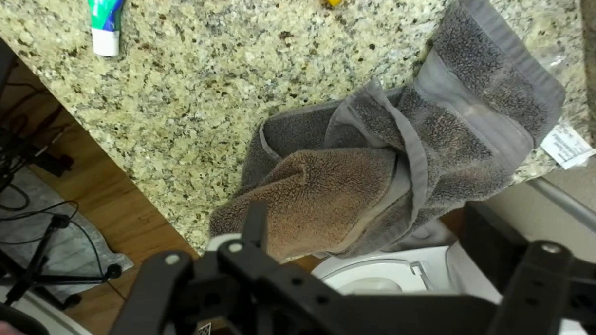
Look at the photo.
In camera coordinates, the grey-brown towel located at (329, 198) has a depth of 0.350 metres.
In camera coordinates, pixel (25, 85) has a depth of 1.203 metres.
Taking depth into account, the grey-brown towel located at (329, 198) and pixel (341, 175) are 0.025 metres apart.
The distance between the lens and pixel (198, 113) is 0.428 metres.
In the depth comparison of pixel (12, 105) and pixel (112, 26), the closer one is pixel (112, 26).
